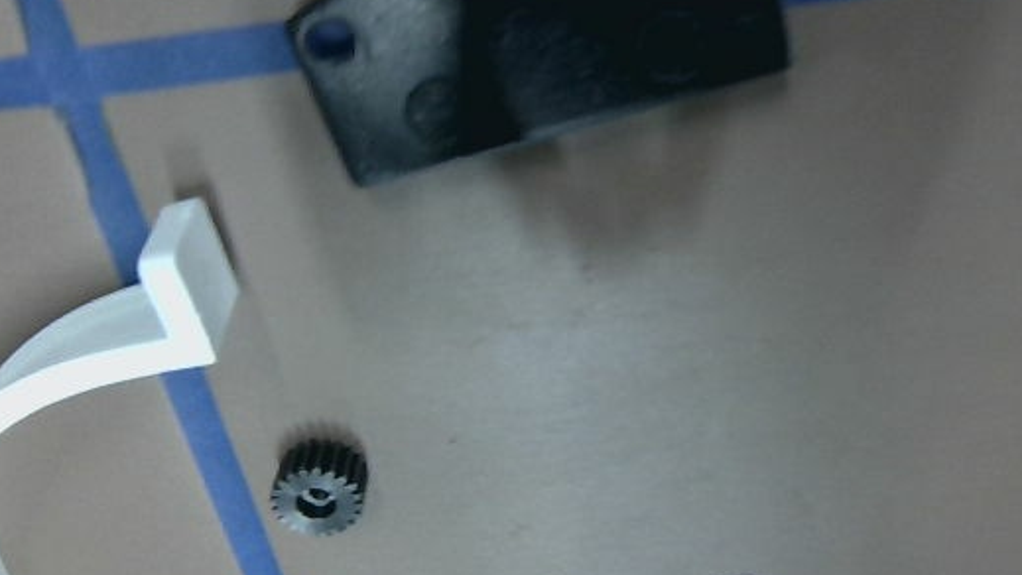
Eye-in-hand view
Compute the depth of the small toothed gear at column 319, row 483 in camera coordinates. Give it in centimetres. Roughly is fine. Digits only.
21
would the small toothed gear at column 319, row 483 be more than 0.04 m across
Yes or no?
No.
